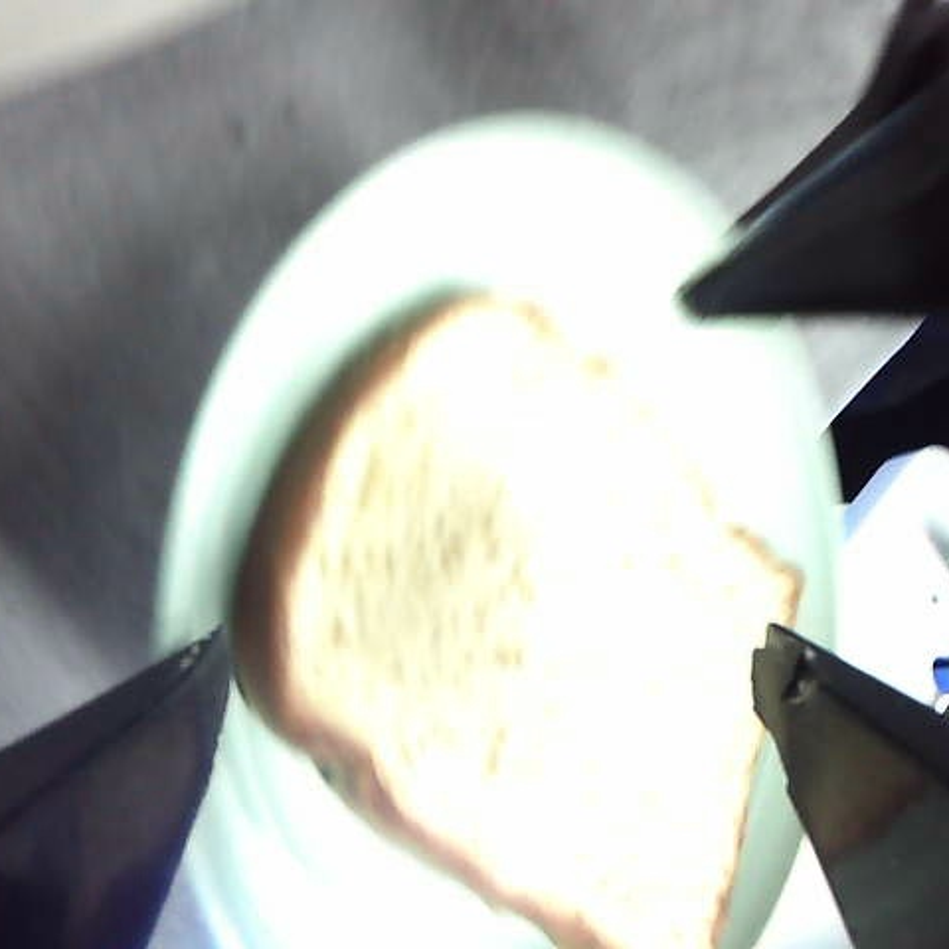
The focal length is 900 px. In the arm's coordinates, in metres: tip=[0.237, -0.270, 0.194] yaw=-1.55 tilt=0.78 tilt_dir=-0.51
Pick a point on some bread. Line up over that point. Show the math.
Bread: at (505, 613)
Spot straight below the gripper: (388, 678)
Offset right in the picture ≈ 0.025 m
Offset up in the picture ≈ 0.013 m
Picture right, in the arm's axes = (cos(yaw), sin(yaw)) = (cos(-1.55), sin(-1.55)) = (0.021, -1.000)
Picture up, in the arm's axes = (-sin(yaw), cos(yaw)) = (1.000, 0.021)
Move = offset right × picture right + offset up × picture up = 0.025 × (0.021, -1.000) + 0.013 × (1.000, 0.021) = (0.014, -0.025) m
Target = tip + move = (0.237, -0.270) + (0.014, -0.025) = (0.251, -0.295) m
Length of the move = √(0.014² + (-0.025)²) = 0.029 m
Already lined up (within 0.02 m)? 0.029 ≥ 0.02, so no
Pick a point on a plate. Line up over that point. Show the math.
Plate: at (556, 212)
Spot straight below the gripper: (388, 678)
Offset right in the picture ≈ 0.046 m
Offset up in the picture ≈ 0.120 m
Picture right, in the arm's axes = (cos(yaw), sin(yaw)) = (cos(-1.55), sin(-1.55)) = (0.021, -1.000)
Picture up, in the arm's axes = (-sin(yaw), cos(yaw)) = (1.000, 0.021)
Move = offset right × picture right + offset up × picture up = 0.046 × (0.021, -1.000) + 0.120 × (1.000, 0.021) = (0.121, -0.043) m
Target = tip + move = (0.237, -0.270) + (0.121, -0.043) = (0.358, -0.313) m
Length of the move = √(0.121² + (-0.043)²) = 0.128 m
Already lined up (within 0.02 m)? 0.128 ≥ 0.02, so no
